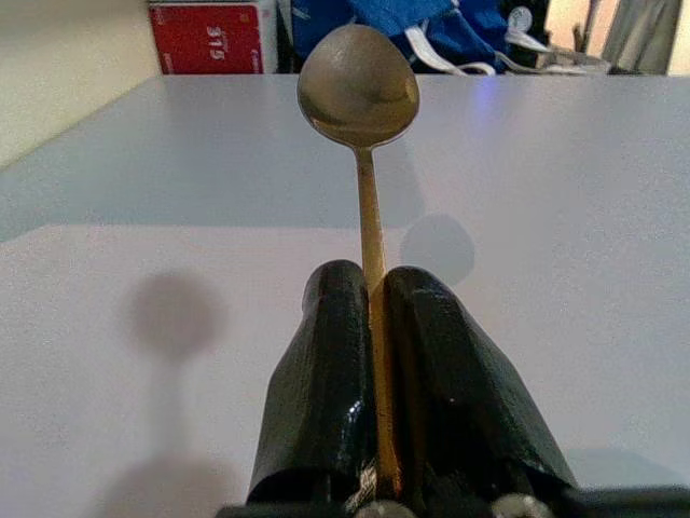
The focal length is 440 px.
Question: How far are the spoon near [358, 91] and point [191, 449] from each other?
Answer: 0.131 m.

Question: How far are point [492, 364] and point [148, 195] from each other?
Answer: 0.298 m.

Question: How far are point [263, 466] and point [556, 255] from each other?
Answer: 0.226 m.

